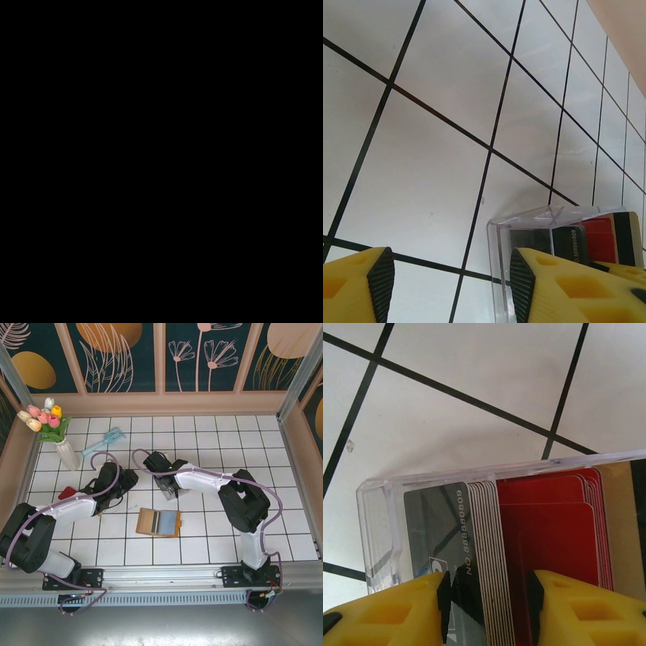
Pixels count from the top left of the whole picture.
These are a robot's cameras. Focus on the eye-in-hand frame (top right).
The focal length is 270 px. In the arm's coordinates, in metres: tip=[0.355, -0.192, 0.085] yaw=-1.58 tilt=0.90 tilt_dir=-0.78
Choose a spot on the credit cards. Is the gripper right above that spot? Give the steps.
Credit cards: at (597, 235)
Where the gripper would land: (363, 237)
Offset right in the image: about 0.184 m
Offset up in the image: about -0.009 m
Image right, in the arm's axes = (cos(yaw), sin(yaw)) = (cos(-1.58), sin(-1.58)) = (-0.009, -1.000)
Image up, in the arm's axes = (-sin(yaw), cos(yaw)) = (1.000, -0.009)
Move = offset right * image right + offset up * image up = 0.184 * (-0.009, -1.000) + (-0.009) * (1.000, -0.009) = (-0.011, -0.184) m
New position = tip + move = (0.355, -0.192) + (-0.011, -0.184) = (0.344, -0.376) m
Length of the move = sqrt((-0.011)^2 + (-0.184)^2) = 0.184 m
Lined up (within 0.02 m)? 0.184 >= 0.02, so no
